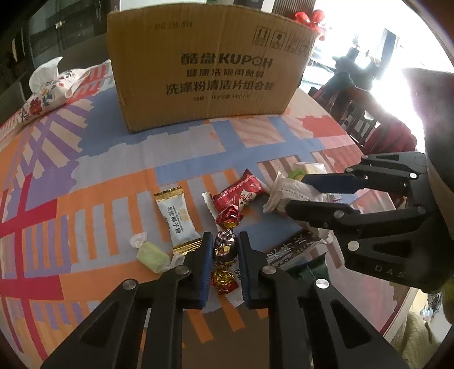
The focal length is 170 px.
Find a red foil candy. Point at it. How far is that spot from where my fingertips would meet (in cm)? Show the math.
Where the fingertips would meet: at (224, 238), depth ≈ 13.1 cm
Red foil candy: at (228, 217), depth ≈ 12.9 cm
Ahead = object depth − fingertip depth = 12.9 − 13.1 = -0.2 cm
Right of the fingertips ≈ 0.3 cm
Down from the fingertips ≈ -1.6 cm
Distance = √(ahead² + right² + down²) = √((-0.2)² + 0.3² + (-1.6)²) = 1.6 cm
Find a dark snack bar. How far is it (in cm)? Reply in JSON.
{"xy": [292, 250], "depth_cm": 12.8}
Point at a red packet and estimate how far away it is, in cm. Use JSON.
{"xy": [241, 193], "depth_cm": 14.4}
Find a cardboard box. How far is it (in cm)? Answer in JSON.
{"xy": [204, 65], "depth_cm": 14.0}
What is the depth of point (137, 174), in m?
0.159
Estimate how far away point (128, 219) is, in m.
0.136
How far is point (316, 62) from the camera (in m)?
2.019
